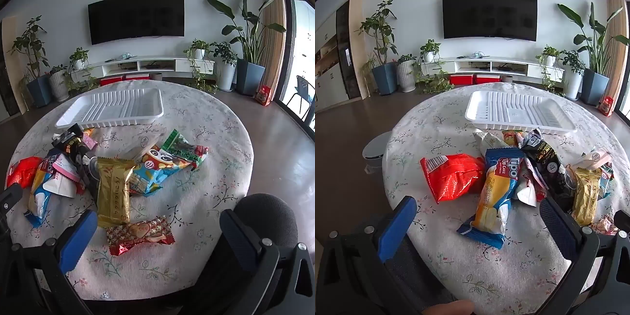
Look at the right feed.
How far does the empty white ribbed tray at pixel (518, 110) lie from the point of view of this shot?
0.417 m
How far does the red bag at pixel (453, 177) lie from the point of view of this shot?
0.160 m
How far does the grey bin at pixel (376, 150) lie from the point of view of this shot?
0.563 m
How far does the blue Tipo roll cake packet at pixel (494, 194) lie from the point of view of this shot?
0.156 m
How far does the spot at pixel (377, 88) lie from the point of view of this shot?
2.151 m
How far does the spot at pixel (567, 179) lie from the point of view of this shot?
0.173 m
